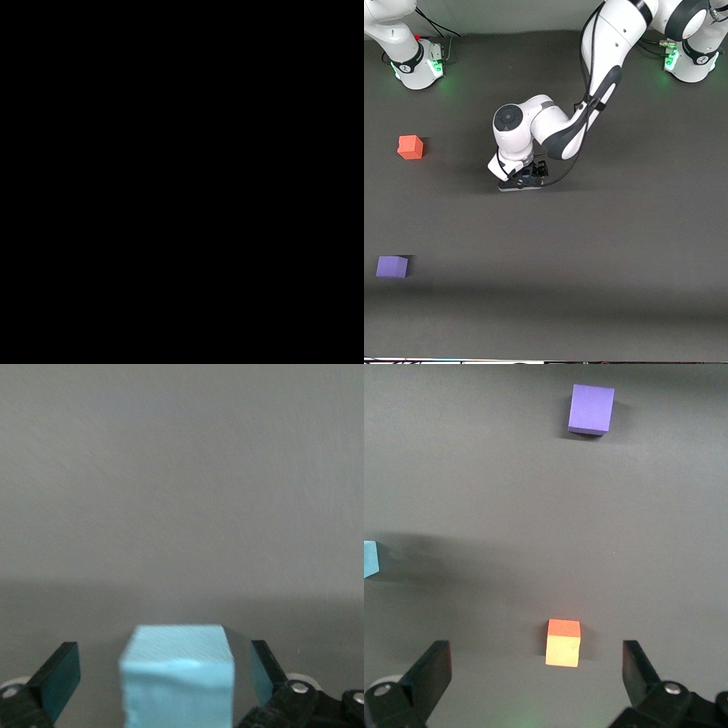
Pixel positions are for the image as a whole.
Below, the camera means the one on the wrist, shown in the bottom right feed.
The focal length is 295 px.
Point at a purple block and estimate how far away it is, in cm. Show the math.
Pixel: (592, 409)
Endpoints: (570, 407), (611, 413)
Apparent span = sqrt((611 - 570)**2 + (413 - 407)**2) = 41 px
True span ~ 6.2 cm
Depth = focal length * true span / apparent span = 295 * 6.2 / 41 = 44.6 cm
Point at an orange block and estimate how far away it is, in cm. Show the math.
Pixel: (563, 642)
Endpoints: (561, 665), (565, 619)
Apparent span = sqrt((565 - 561)**2 + (665 - 619)**2) = 46 px
True span ~ 8.5 cm
Depth = focal length * true span / apparent span = 295 * 8.5 / 46 = 54.5 cm
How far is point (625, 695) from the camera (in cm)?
61.8
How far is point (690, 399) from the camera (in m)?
0.48
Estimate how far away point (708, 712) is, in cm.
9.9
